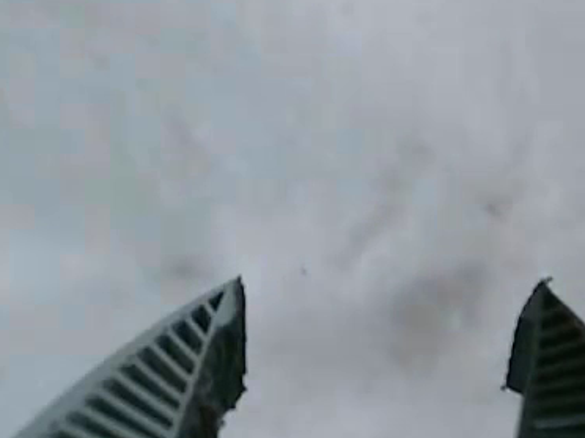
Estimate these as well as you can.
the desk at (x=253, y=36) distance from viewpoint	11.0 cm
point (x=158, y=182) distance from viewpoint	11.7 cm
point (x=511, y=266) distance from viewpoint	12.5 cm
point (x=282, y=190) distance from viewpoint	11.9 cm
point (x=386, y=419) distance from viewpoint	13.6 cm
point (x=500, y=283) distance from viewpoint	12.6 cm
